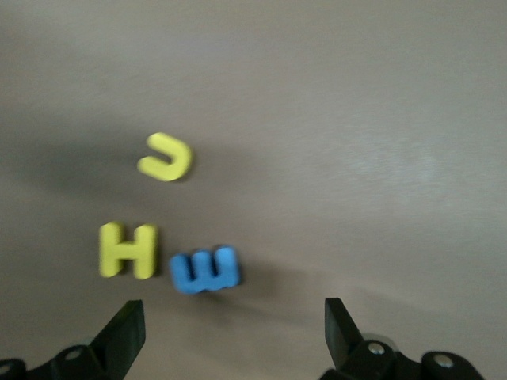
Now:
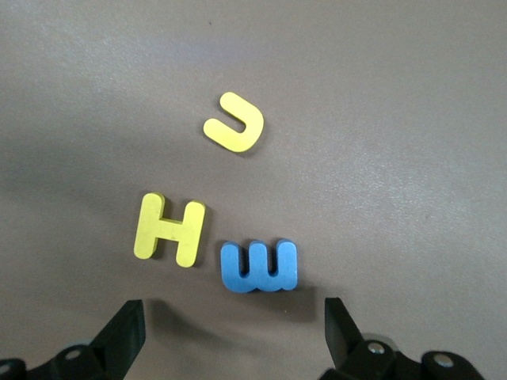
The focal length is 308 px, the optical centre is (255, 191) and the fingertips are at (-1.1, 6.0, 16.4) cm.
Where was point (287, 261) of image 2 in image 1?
[226, 264]
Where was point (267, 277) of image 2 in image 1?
[212, 278]
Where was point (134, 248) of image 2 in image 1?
[100, 270]
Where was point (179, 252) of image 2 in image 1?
[138, 267]
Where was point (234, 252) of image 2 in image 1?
[181, 262]
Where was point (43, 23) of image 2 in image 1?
out of view
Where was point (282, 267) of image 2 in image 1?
[223, 269]
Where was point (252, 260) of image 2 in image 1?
[197, 267]
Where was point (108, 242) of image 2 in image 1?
[78, 269]
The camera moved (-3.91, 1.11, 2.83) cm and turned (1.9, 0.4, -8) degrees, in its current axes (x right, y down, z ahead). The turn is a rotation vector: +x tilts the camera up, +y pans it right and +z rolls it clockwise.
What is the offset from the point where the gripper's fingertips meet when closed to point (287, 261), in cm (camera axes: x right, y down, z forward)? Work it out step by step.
In image 1: (226, 264)
Lens distortion: small
With the camera's turn undone = (226, 264) rotated by (-1.9, -0.4, 8) degrees = (213, 270)
Parallax in x = 213 - 287 = -74 px
Pixels from centre = 213 - 255 = -42 px
Depth = (focal length * move right - pixels from centre * move ahead) / parallax = (308 * (-3.91) - (-42) * 2.83) / (-74) = (-1204.28 - (-118.86)) / (-74) = -1085.42 / (-74) = 14.7 cm
Right of the camera = (x - centre x) * depth / focal length = (287 - 255) * 14.7 / 308 = 1.5 cm
Down from the camera = (y - centre y) * depth / focal length = (261 - 191) * 14.7 / 308 = 3.3 cm
Offset = (right, down, depth) - fingertips = (1.5, 3.3, 14.7) - (-1.1, 6.0, 16.4) = (2.6, -2.7, -1.7) cm
Between the fingers? no
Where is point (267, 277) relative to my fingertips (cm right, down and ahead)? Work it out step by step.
In image 1: (212, 278)
Lens distortion: small
With the camera's turn undone = (212, 278) rotated by (-1.9, -0.4, 8) degrees = (197, 282)
Parallax in x = 197 - 267 = -70 px
Pixels from centre = 197 - 255 = -58 px
Depth = (focal length * move right - pixels from centre * move ahead) / parallax = (308 * (-3.91) - (-58) * 2.83) / (-70) = (-1204.28 - (-164.14)) / (-70) = -1040.14 / (-70) = 14.9 cm
Right of the camera = (x - centre x) * depth / focal length = (267 - 255) * 14.9 / 308 = 0.6 cm
Down from the camera = (y - centre y) * depth / focal length = (277 - 191) * 14.9 / 308 = 4.2 cm
Offset = (right, down, depth) - fingertips = (0.6, 4.2, 14.9) - (-1.1, 6.0, 16.4) = (1.7, -1.8, -1.5) cm
Between the fingers? no
